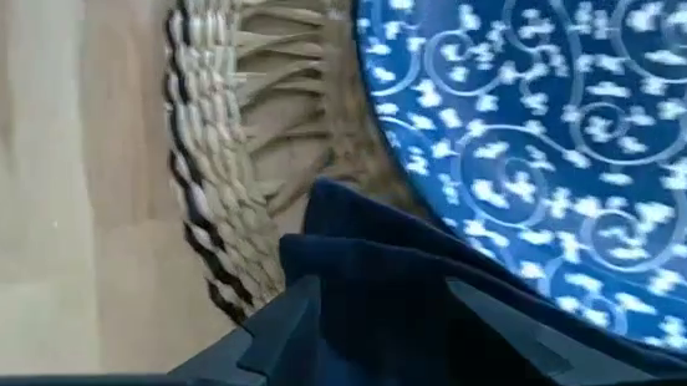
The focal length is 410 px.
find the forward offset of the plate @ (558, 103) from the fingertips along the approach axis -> 4.3 centimetres.
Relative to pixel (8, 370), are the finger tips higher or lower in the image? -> Higher.
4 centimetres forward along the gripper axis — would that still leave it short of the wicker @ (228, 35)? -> Yep.
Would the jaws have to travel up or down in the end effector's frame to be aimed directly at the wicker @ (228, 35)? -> Up.
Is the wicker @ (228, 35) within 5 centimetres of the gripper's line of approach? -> Nope.
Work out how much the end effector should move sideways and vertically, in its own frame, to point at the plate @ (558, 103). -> Right by 6.1 centimetres, up by 4.7 centimetres.
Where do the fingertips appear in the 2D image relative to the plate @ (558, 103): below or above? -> Below.
